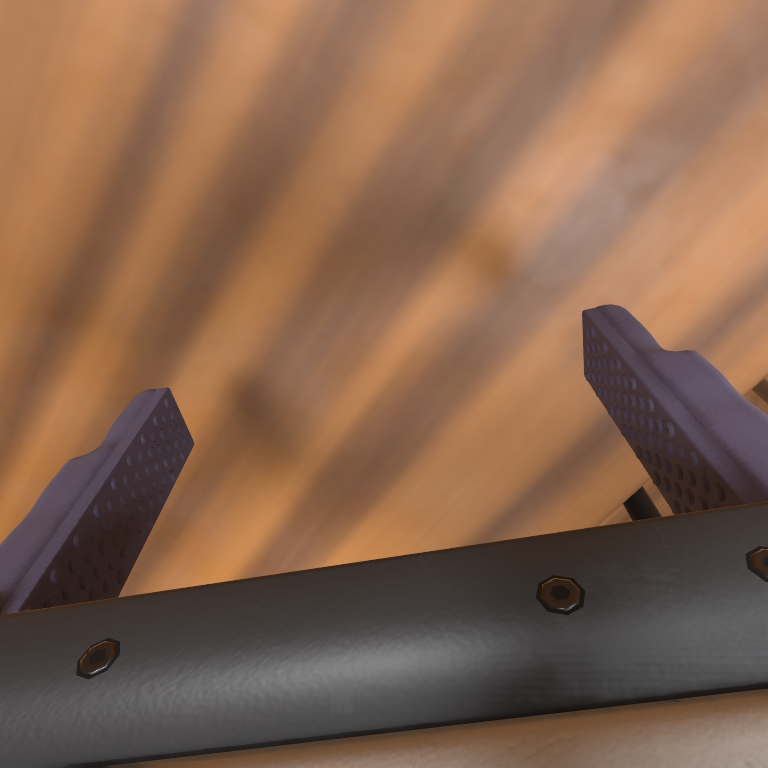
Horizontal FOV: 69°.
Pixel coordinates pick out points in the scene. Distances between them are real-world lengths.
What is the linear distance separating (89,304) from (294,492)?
10.2cm

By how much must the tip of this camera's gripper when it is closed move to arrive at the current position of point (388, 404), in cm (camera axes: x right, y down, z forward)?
(0.4, 0.8, 5.4)

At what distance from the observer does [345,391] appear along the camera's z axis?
20.4 cm

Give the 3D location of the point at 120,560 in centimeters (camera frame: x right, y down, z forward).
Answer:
(-5.6, 3.7, 11.8)

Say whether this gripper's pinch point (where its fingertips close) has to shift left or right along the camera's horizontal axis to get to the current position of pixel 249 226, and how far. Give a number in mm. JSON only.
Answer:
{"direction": "left", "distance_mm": 40}

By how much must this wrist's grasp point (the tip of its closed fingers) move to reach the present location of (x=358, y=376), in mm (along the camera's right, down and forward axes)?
(-7, -2, 48)

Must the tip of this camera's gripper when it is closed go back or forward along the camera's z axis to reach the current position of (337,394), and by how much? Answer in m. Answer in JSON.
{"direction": "forward", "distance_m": 0.052}

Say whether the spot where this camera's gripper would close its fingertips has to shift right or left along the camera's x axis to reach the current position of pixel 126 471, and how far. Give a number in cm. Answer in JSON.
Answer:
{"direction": "left", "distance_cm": 5.6}

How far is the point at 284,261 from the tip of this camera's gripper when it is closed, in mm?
56

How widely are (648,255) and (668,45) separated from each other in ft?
0.191

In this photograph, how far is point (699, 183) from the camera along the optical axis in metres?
0.169

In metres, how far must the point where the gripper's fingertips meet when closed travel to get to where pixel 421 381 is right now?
0.052

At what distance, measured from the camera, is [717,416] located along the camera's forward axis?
0.310 feet

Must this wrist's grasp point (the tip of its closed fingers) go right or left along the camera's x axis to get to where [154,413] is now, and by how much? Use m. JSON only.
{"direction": "left", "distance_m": 0.056}

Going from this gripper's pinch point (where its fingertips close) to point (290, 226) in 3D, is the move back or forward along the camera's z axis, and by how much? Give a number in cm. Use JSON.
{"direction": "forward", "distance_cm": 2.2}

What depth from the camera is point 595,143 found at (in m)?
0.163

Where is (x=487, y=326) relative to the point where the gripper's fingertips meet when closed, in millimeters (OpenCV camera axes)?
(38, -19, 39)

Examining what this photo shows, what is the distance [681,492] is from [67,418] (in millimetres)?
204

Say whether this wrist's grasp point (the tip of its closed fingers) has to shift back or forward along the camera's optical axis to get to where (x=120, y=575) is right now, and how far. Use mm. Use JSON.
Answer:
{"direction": "back", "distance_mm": 36}

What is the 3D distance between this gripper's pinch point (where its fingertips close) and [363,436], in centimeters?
6.5
